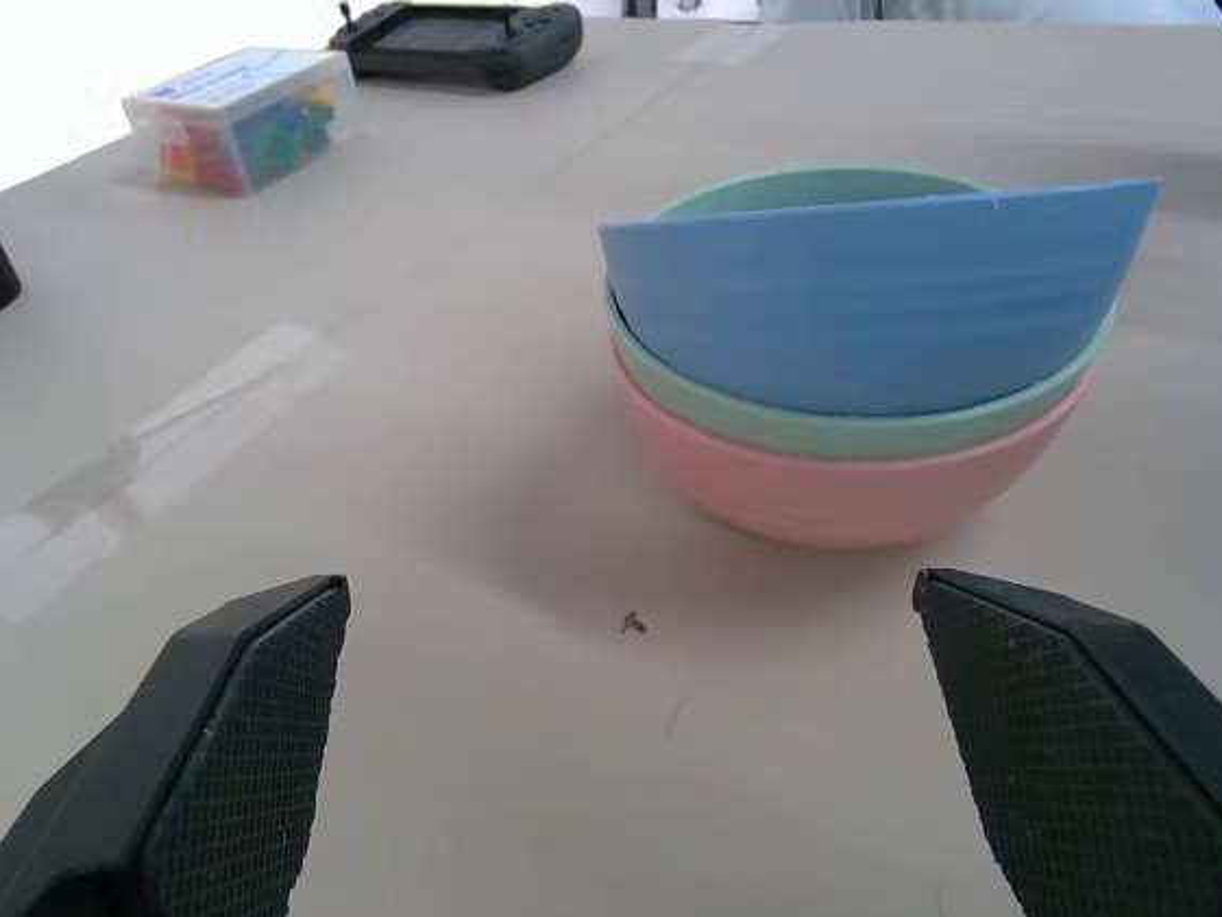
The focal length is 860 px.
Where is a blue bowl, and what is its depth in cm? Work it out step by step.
Pixel: (872, 292)
Opposite edges: (610, 279), (1111, 303)
Apparent size = sqrt((1111 - 610)**2 + (303 - 279)**2) = 502 px
True size ~ 11.7 cm
Distance = focal length * true size / apparent size = 860 * 11.7 / 502 = 20.0 cm
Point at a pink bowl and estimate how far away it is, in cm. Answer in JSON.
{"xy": [820, 502], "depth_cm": 22.2}
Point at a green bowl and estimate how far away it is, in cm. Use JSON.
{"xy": [737, 419], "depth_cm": 21.4}
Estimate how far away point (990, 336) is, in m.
0.188
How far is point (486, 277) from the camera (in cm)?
41.1
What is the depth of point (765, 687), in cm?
22.0
